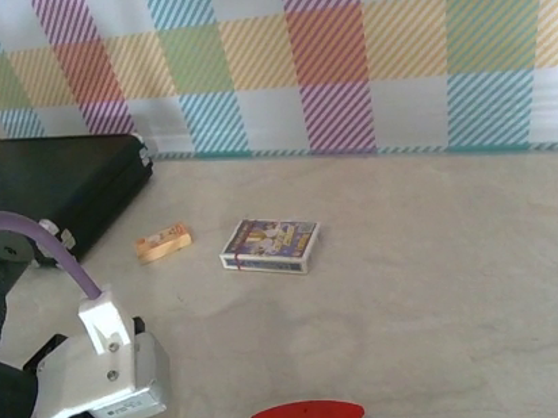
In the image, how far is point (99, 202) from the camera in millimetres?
618

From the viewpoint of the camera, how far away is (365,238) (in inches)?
20.69

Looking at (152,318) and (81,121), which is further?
(81,121)

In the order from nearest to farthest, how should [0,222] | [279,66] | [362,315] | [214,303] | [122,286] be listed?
[0,222], [362,315], [214,303], [122,286], [279,66]

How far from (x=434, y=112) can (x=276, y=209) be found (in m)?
0.218

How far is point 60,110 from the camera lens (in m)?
0.821

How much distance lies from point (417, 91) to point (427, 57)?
40 millimetres

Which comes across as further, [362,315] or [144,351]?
[362,315]

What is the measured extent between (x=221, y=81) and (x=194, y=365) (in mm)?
399

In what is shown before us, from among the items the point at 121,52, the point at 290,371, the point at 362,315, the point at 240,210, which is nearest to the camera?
the point at 290,371

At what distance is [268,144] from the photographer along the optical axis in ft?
2.410

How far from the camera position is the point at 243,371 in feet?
1.380

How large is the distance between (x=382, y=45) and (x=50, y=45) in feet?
1.514

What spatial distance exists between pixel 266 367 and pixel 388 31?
0.391 metres

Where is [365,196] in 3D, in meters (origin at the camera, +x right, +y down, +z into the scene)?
(0.093, -0.012, 0.583)

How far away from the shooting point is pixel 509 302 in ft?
1.389

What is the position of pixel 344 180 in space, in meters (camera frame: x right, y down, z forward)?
(0.076, -0.032, 0.620)

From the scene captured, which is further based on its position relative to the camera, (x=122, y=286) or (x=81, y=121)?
(x=81, y=121)

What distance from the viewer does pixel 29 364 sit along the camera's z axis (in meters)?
0.340

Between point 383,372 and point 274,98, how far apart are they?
0.409 meters

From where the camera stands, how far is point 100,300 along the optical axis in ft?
0.951

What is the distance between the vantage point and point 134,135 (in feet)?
2.253

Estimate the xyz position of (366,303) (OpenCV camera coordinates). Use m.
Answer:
(0.075, 0.082, 0.454)
